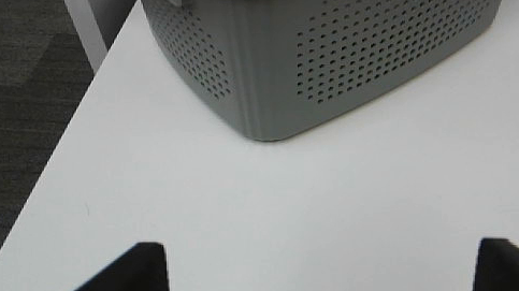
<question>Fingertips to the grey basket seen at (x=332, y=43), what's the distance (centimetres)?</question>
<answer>31.8</answer>
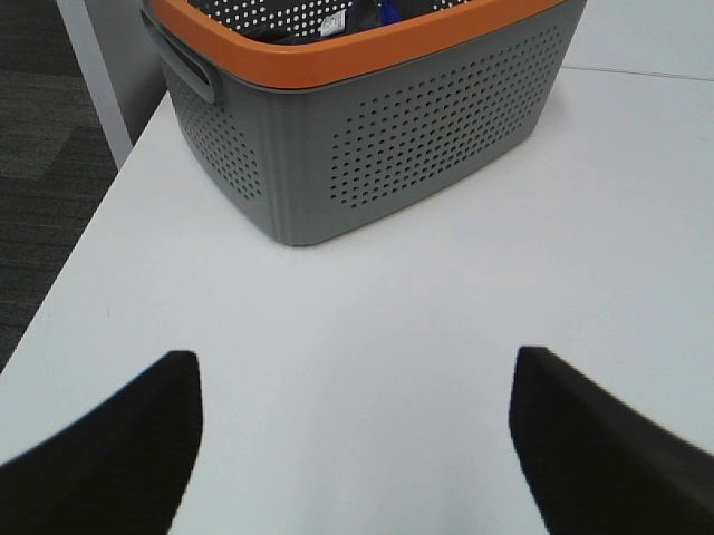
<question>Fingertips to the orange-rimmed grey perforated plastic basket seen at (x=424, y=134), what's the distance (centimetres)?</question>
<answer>35.1</answer>
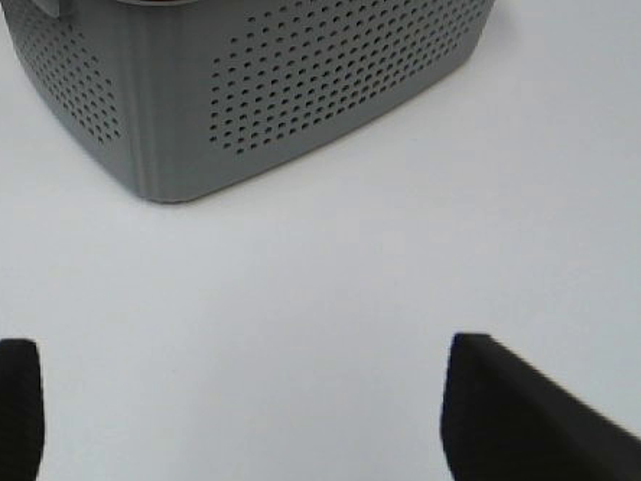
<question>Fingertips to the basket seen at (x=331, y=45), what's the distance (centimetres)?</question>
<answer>35.0</answer>
